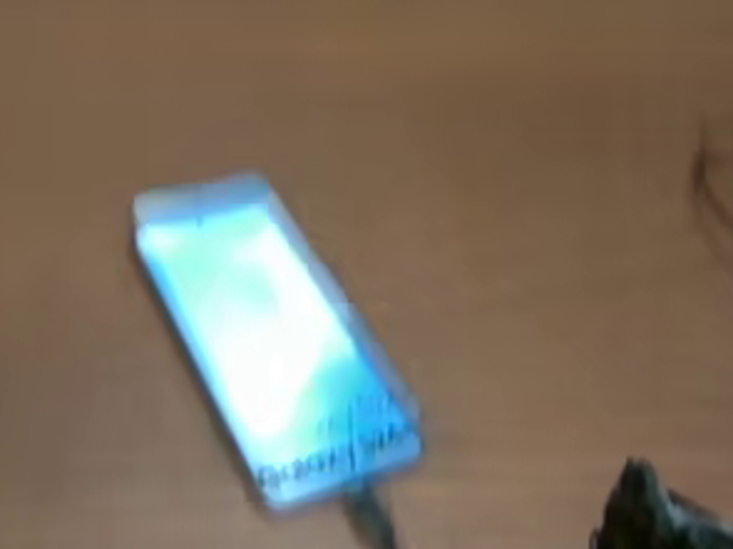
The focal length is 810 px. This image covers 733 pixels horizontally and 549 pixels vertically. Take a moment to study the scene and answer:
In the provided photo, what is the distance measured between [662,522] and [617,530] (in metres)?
0.01

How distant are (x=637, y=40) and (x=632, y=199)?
0.758 ft

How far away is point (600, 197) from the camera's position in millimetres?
511

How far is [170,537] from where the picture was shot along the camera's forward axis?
288mm

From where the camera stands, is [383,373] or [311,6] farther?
[311,6]

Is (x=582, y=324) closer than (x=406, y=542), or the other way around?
(x=406, y=542)

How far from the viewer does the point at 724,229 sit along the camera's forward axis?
0.52 m

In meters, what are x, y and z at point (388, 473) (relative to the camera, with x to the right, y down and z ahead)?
(0.008, 0.079, 0.333)

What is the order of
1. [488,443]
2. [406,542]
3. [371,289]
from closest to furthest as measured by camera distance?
1. [406,542]
2. [488,443]
3. [371,289]

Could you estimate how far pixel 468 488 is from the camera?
33.9 cm

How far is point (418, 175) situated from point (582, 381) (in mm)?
154

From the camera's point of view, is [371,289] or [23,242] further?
[371,289]

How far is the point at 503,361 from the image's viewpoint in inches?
15.50

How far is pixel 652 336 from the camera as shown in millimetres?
432

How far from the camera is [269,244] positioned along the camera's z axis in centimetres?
39.5

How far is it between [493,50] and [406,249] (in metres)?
0.25

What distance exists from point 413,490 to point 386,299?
10.4 cm

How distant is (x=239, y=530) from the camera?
297mm

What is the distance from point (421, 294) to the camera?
411 mm

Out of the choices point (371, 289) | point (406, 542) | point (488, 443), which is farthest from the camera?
point (371, 289)

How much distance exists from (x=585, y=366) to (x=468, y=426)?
0.253 ft

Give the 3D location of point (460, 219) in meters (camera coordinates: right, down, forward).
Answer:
(0.051, -0.031, 0.463)

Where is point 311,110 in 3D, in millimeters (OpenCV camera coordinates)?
(-35, -103, 506)
